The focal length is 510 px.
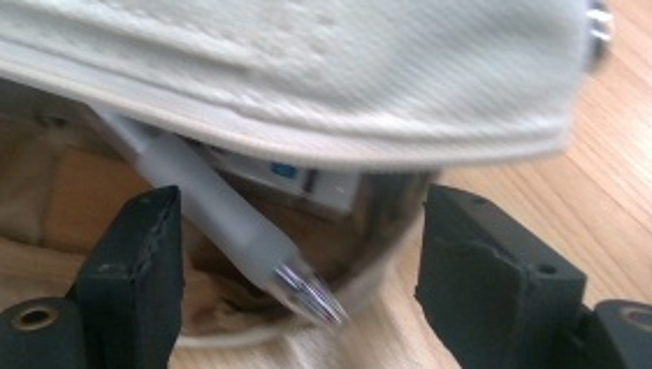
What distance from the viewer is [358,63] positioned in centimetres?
6.6

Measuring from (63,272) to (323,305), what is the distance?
60mm

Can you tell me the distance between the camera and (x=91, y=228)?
0.353ft

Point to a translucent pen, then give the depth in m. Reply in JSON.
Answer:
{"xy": [233, 223], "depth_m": 0.087}

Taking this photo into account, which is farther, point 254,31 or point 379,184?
point 379,184

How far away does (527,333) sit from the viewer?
0.243 ft

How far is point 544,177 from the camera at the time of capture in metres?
0.153

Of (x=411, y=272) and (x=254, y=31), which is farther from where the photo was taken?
(x=411, y=272)

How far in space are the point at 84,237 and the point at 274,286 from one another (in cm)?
5.1

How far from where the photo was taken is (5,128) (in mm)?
118

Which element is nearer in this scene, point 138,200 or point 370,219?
point 138,200

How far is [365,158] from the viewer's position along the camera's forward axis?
69 millimetres

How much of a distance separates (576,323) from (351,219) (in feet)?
0.192

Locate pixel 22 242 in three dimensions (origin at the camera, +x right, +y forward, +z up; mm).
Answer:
(-69, 106, -13)

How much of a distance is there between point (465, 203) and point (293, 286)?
0.109 feet

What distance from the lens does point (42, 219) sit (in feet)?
0.358

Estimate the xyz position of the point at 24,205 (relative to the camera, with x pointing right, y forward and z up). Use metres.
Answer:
(-0.071, 0.111, -0.005)

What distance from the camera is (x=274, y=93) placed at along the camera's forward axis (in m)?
0.067
